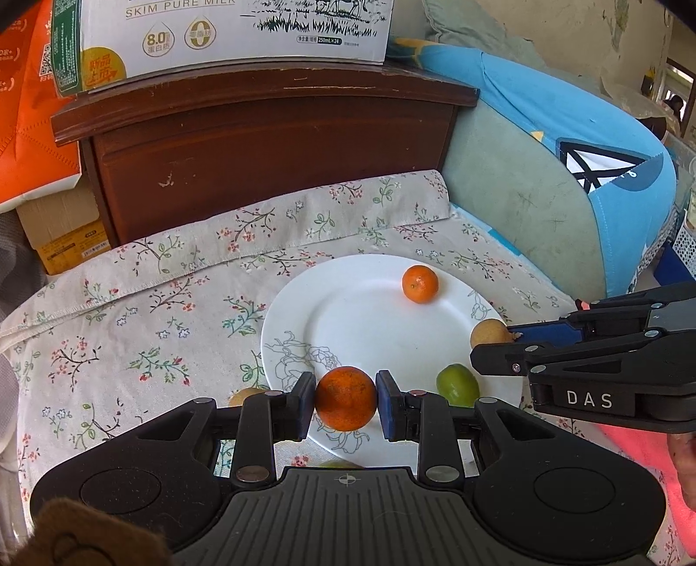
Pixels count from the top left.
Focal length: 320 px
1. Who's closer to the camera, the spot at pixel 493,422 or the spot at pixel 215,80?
The spot at pixel 493,422.
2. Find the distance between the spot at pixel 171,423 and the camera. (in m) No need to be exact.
Approx. 0.08m.
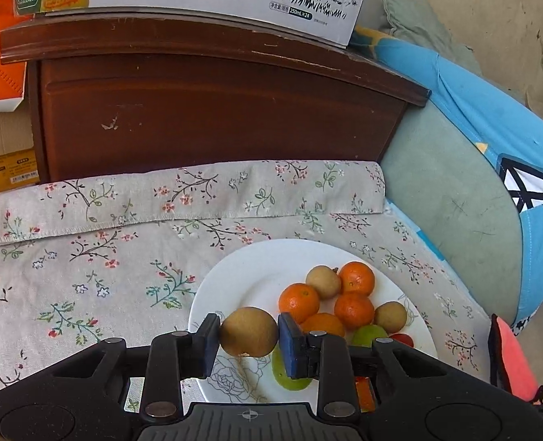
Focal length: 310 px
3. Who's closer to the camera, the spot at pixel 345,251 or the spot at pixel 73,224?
The spot at pixel 73,224.
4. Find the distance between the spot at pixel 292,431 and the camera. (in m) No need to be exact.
Approx. 0.05m.
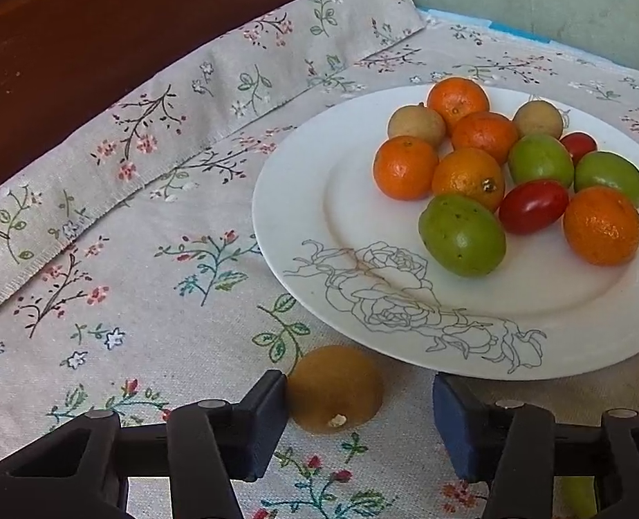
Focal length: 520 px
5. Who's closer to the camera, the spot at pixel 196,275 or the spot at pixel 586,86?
The spot at pixel 196,275.
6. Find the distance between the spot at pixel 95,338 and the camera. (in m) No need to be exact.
Approx. 0.20m.
